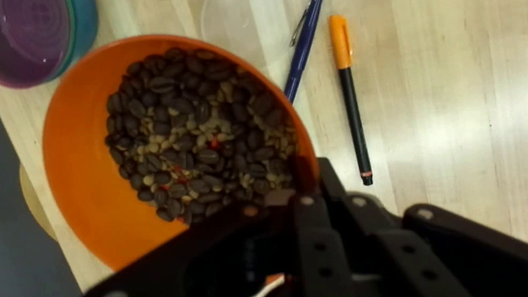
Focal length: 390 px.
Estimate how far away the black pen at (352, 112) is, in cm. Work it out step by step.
Actual span ≈ 14.4 cm
Edge pixels: (336, 15), (365, 185)
Apparent span = √((365 − 336)² + (185 − 15)²) = 172 px
Depth = focal length × actual span ÷ apparent span = 390 × 14.4 ÷ 172 = 32.7 cm
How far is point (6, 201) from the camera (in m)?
1.569
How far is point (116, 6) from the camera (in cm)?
35.7
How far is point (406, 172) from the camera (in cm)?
33.6
